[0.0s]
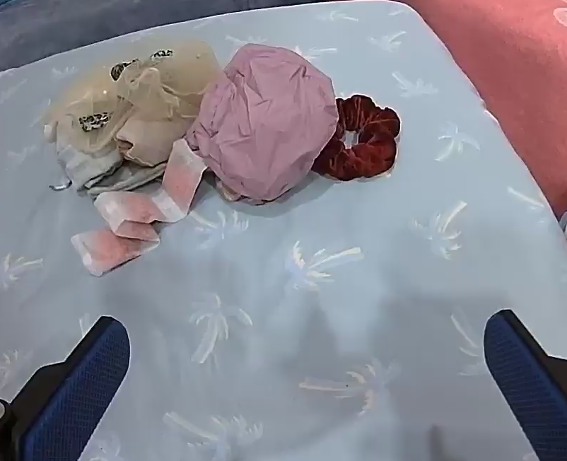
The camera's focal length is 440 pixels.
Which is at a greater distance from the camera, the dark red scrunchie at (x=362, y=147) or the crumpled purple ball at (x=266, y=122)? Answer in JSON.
{"result": "dark red scrunchie"}
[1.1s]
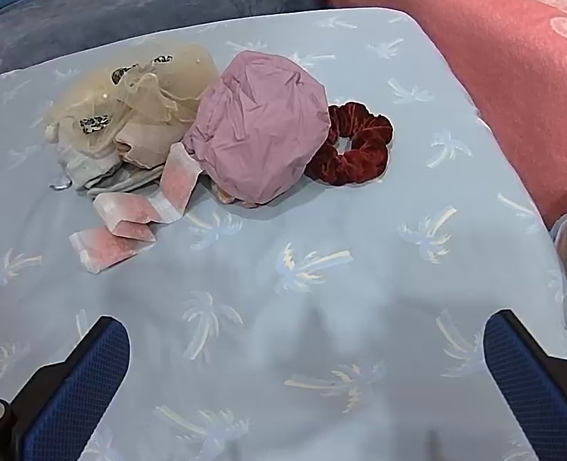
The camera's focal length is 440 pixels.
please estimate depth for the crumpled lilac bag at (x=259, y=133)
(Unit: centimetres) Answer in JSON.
{"result_cm": 28.9}
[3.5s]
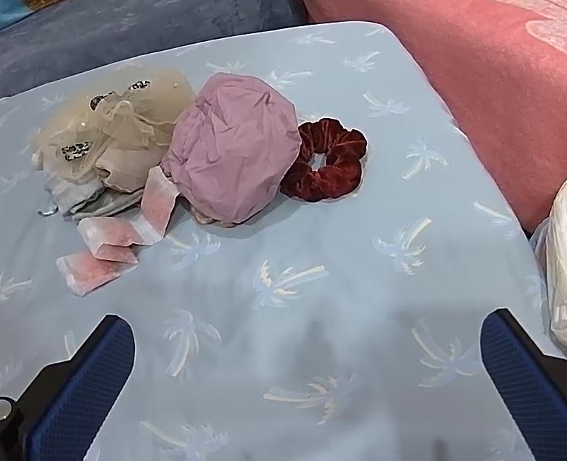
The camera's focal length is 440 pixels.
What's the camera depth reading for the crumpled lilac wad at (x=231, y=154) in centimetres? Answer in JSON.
{"result_cm": 29.7}
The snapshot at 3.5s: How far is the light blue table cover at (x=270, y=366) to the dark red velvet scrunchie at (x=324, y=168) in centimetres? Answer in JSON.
{"result_cm": 16.1}
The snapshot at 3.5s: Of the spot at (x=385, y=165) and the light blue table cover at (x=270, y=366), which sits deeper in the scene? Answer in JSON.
{"result": "spot at (x=385, y=165)"}
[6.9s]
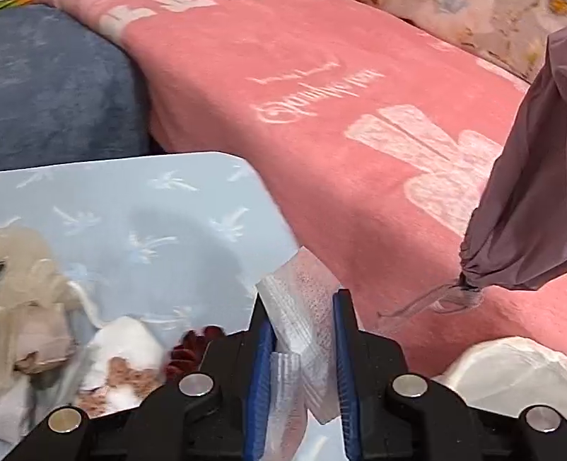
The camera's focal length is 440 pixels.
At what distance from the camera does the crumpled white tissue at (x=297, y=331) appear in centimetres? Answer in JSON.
{"result_cm": 11.3}
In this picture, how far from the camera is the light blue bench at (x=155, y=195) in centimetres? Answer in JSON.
{"result_cm": 46.7}
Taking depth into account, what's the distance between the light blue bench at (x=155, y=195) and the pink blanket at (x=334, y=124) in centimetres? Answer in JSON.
{"result_cm": 25.0}
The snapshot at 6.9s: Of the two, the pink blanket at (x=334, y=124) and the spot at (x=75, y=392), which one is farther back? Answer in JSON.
{"result": "pink blanket at (x=334, y=124)"}
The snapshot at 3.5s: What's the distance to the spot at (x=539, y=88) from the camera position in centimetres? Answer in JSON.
{"result_cm": 39.5}
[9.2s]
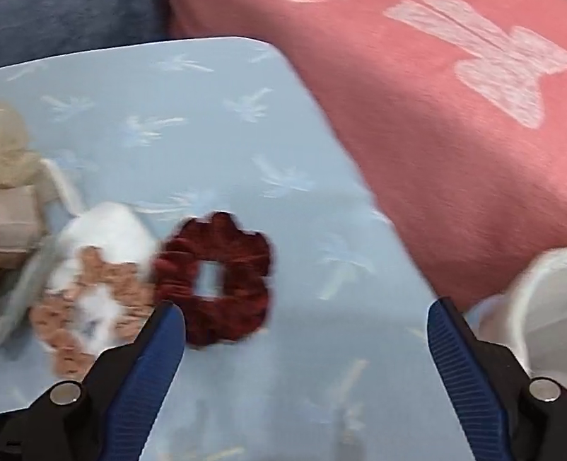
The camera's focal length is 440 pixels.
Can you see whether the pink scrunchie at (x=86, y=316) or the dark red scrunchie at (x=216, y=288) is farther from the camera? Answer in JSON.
{"result": "dark red scrunchie"}
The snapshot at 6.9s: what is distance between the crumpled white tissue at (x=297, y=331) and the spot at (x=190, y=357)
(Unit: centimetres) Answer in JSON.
{"result_cm": 24.0}
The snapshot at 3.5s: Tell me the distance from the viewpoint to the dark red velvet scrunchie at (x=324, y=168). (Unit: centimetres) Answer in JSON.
{"result_cm": 34.3}
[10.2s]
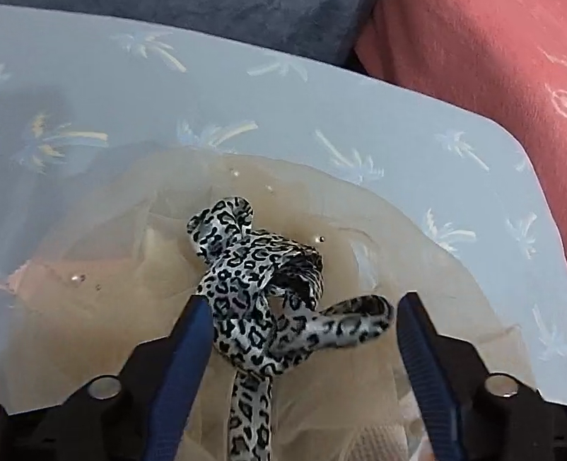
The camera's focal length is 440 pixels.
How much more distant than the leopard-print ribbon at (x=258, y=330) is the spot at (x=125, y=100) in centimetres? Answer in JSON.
{"result_cm": 10.7}
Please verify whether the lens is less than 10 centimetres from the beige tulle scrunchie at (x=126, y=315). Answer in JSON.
{"result": false}
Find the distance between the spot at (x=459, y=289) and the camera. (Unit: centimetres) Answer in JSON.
{"result_cm": 26.7}
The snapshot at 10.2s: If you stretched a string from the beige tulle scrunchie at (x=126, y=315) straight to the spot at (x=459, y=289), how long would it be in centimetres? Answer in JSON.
{"result_cm": 20.2}
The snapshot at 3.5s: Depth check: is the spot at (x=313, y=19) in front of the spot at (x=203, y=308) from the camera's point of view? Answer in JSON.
{"result": false}
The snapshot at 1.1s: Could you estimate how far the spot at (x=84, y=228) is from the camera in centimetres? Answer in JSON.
{"result_cm": 34.0}
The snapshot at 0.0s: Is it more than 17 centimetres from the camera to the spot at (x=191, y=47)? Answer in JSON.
{"result": true}
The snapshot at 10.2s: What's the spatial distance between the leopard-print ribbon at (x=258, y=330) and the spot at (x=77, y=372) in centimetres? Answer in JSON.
{"result_cm": 9.5}
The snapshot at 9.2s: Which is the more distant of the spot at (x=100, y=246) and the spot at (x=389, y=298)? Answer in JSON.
{"result": "spot at (x=389, y=298)"}
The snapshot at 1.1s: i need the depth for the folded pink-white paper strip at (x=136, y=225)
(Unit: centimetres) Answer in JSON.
{"result_cm": 31.3}
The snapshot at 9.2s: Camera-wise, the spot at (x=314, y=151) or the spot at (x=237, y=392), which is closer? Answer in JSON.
{"result": "spot at (x=237, y=392)"}
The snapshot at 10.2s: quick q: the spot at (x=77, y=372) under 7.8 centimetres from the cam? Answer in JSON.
{"result": false}
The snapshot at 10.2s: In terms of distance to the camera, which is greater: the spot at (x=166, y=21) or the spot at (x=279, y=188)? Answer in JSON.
{"result": "spot at (x=166, y=21)"}
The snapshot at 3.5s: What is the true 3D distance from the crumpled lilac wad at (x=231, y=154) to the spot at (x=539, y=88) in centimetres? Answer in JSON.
{"result_cm": 34.2}
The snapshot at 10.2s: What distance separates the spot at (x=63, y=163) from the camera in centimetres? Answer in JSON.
{"result_cm": 21.0}
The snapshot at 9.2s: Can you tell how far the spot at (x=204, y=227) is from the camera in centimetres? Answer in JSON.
{"result_cm": 26.9}
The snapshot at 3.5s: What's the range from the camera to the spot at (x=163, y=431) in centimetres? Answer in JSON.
{"result_cm": 24.4}
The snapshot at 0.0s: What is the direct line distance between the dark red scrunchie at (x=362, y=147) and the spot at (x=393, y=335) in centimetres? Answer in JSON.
{"result_cm": 14.5}
